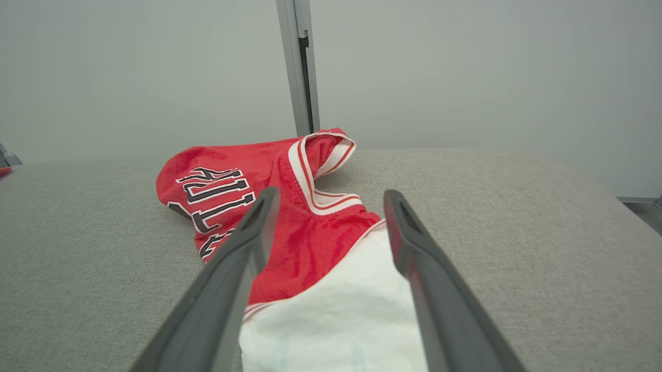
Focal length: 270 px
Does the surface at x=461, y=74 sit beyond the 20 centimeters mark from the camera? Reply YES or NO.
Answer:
YES
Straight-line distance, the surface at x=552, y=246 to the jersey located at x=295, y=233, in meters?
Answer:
approximately 0.237 meters
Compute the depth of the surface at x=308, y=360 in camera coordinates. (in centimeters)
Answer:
approximately 17.2 centimeters
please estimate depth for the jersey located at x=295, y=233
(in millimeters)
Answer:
approximately 234 millimeters
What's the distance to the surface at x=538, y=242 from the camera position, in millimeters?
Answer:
approximately 244 millimeters
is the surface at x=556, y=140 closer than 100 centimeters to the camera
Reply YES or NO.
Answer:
YES
